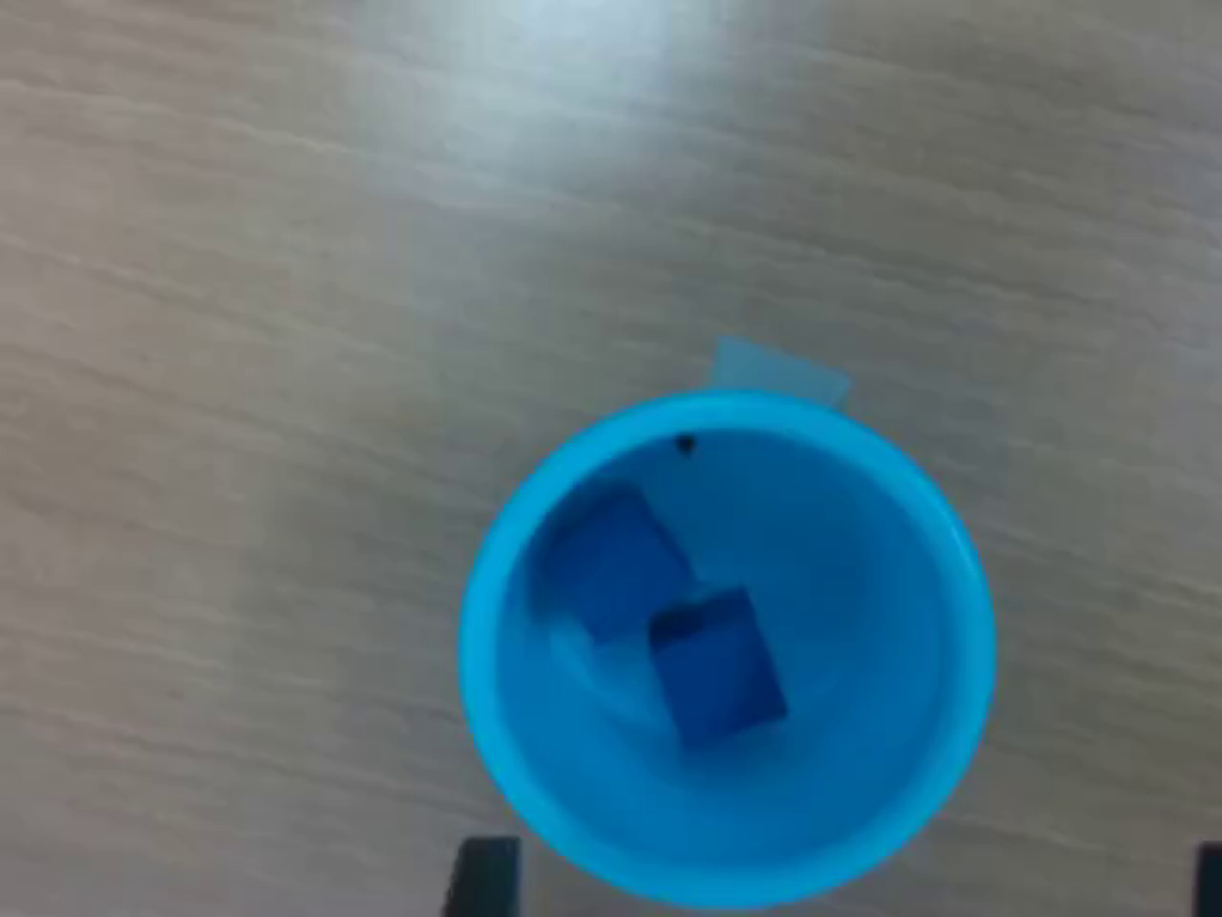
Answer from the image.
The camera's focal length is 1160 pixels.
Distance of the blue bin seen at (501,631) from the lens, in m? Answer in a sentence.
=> The blue bin seen at (501,631) sits 0.223 m from the camera.
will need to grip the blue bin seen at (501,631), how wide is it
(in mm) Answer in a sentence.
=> Side to side, the width of the blue bin seen at (501,631) is about 99 mm.
